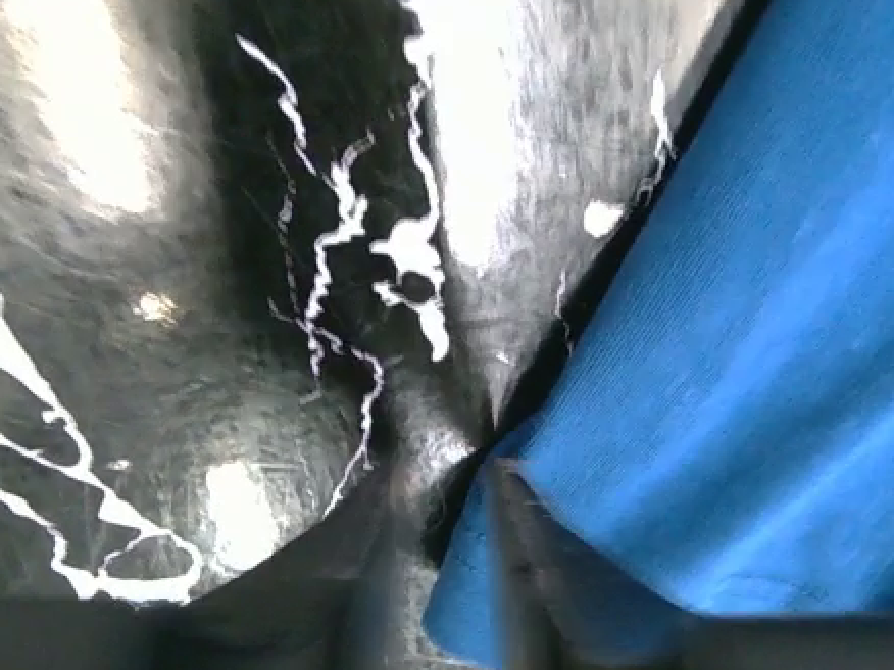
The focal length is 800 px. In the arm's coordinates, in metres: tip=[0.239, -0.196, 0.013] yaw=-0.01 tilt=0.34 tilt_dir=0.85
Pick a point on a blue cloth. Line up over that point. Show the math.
Blue cloth: at (827, 401)
Going straight down, the gripper lands at: (441, 461)
Offset right in the picture ≈ 0.075 m
Offset up in the picture ≈ 0.009 m
Picture right, in the arm's axes = (cos(yaw), sin(yaw)) = (cos(-0.01), sin(-0.01)) = (1.000, -0.010)
Picture up, in the arm's axes = (-sin(yaw), cos(yaw)) = (0.010, 1.000)
Move = offset right × picture right + offset up × picture up = 0.075 × (1.000, -0.010) + 0.009 × (0.010, 1.000) = (0.075, 0.008) m
Goal = tip + move = (0.239, -0.196) + (0.075, 0.008) = (0.314, -0.188) m
Distance to move = √(0.075² + 0.008²) = 0.075 m
Lined up before moving (within 0.02 m)? 0.075 ≥ 0.02, so no
